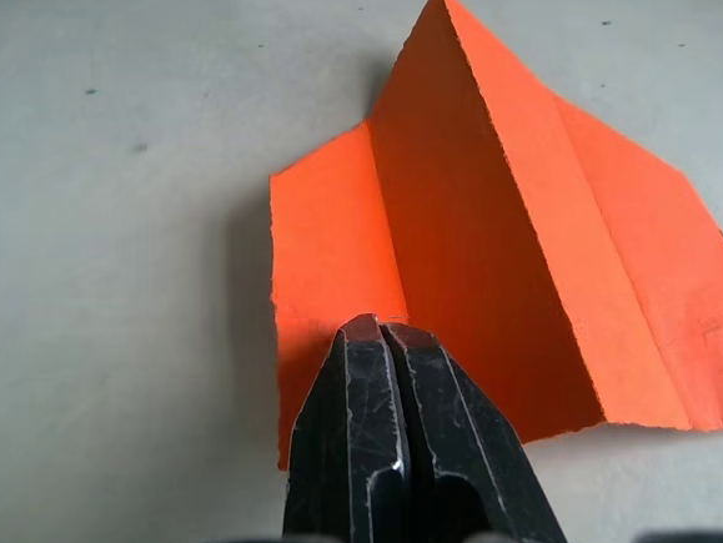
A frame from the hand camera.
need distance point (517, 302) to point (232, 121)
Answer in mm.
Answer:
about 112mm
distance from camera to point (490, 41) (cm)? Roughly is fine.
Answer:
about 15cm
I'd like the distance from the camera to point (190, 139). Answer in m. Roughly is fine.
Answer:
about 0.16m
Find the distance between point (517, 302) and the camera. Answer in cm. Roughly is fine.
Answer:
about 10cm
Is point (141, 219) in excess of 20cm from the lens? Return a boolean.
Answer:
false
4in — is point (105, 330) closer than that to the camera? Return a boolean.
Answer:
false
